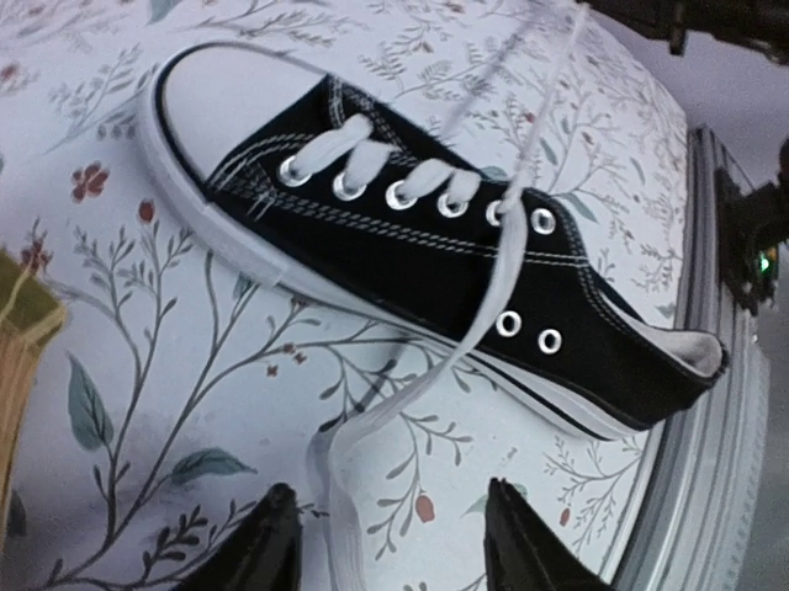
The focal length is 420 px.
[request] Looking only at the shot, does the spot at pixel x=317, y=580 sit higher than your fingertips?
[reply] No.
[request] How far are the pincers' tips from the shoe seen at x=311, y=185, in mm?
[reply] It measures 91 mm.
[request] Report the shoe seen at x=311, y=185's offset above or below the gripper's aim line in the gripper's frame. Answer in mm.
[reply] You'd move 63 mm up.
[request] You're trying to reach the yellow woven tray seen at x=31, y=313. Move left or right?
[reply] Left!
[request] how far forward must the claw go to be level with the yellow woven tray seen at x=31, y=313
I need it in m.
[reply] It's 0.009 m.
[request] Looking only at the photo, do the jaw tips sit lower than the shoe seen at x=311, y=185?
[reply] Yes.
